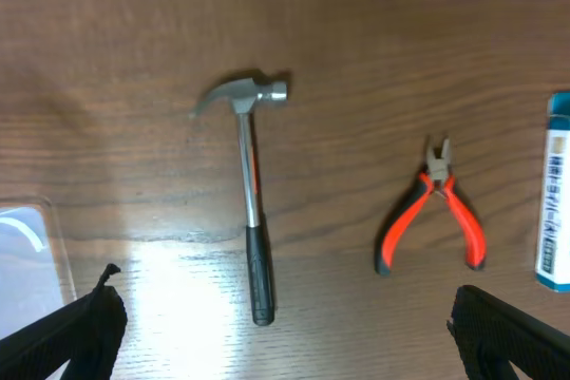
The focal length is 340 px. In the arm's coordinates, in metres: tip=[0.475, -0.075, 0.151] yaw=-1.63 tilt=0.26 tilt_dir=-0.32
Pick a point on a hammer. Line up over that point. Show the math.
Hammer: at (244, 93)
Where the gripper would land: (271, 198)
Gap right in the picture ≈ -0.017 m
Gap up in the picture ≈ 0.073 m
Picture right, in the arm's axes = (cos(yaw), sin(yaw)) = (cos(-1.63), sin(-1.63)) = (-0.059, -0.998)
Picture up, in the arm's axes = (-sin(yaw), cos(yaw)) = (0.998, -0.059)
Move = gap right × picture right + gap up × picture up = -0.017 × (-0.059, -0.998) + 0.073 × (0.998, -0.059) = (0.074, 0.013) m
Target = tip + move = (0.475, -0.075) + (0.074, 0.013) = (0.549, -0.062) m
Length of the move = √(0.074² + 0.013²) = 0.075 m
Lined up before moving (within 0.02 m)? 0.075 ≥ 0.02, so no
